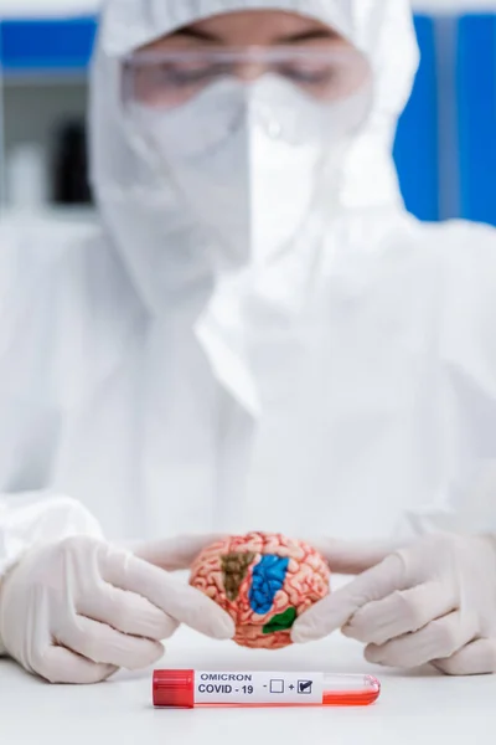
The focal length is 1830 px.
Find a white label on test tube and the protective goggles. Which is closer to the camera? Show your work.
White label on test tube: pixel (258, 688), depth ≈ 80.9 cm
Protective goggles: pixel (244, 67), depth ≈ 114.7 cm
Compare the depths: 80.9 < 114.7
Answer: white label on test tube
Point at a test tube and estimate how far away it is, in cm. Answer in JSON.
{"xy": [259, 689], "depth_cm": 81.0}
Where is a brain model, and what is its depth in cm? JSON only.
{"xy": [262, 584], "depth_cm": 85.9}
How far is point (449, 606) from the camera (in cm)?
88.3
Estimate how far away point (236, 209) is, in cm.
115.1
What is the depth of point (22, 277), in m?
1.220
